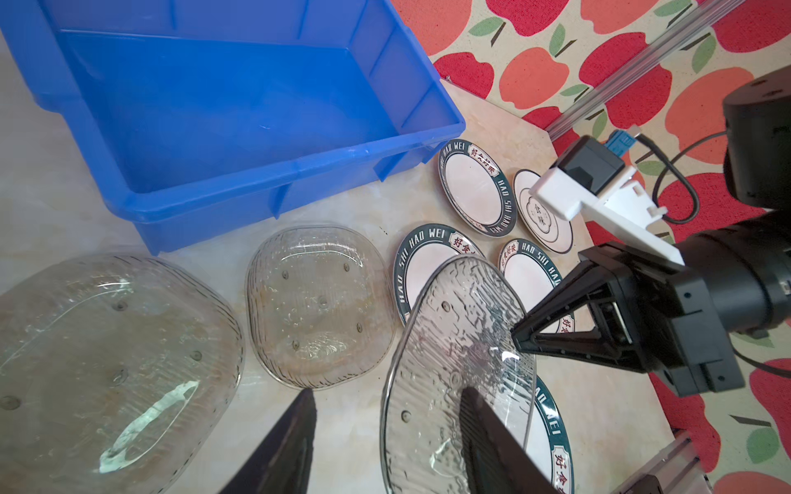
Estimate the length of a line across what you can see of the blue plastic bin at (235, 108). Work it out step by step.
True span ≈ 35.1 cm
Edge pixels: (69, 126), (464, 126)
Span in pixels = 464 − 69 = 395 px
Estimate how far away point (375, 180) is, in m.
0.373
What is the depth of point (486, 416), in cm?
7.7
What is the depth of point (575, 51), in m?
0.634
